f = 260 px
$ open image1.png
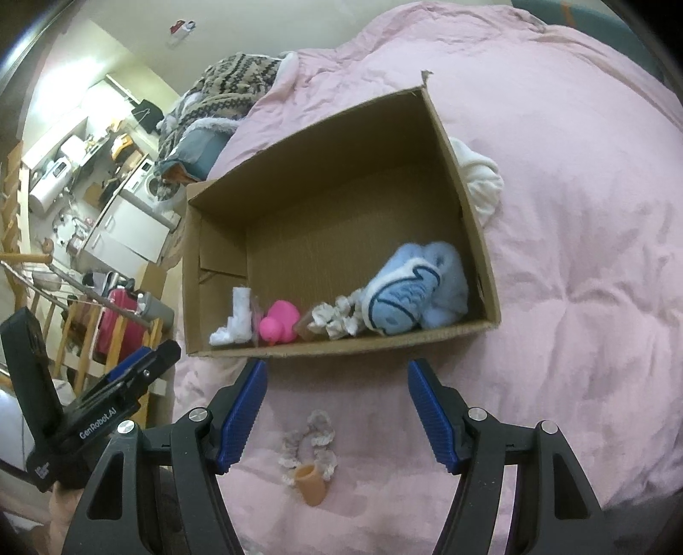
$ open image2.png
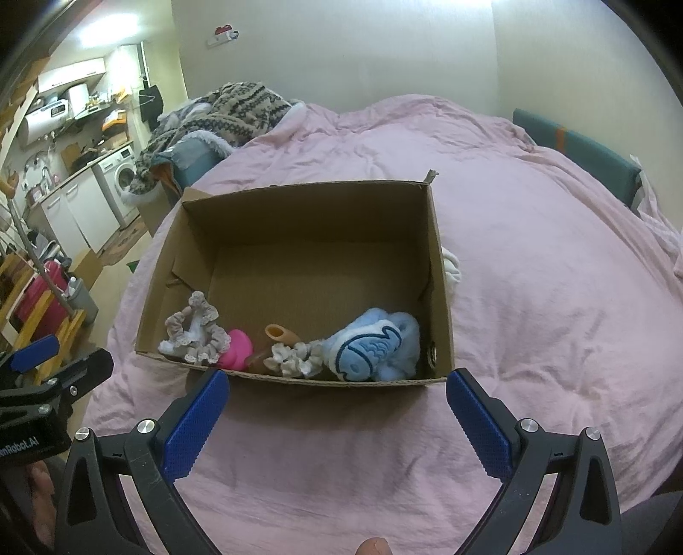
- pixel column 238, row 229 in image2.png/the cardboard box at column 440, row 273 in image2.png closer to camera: the cardboard box at column 440, row 273 in image2.png
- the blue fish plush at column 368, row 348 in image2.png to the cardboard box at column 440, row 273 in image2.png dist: 83 millimetres
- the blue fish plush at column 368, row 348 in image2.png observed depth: 204 millimetres
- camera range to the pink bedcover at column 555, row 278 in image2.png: 304 millimetres
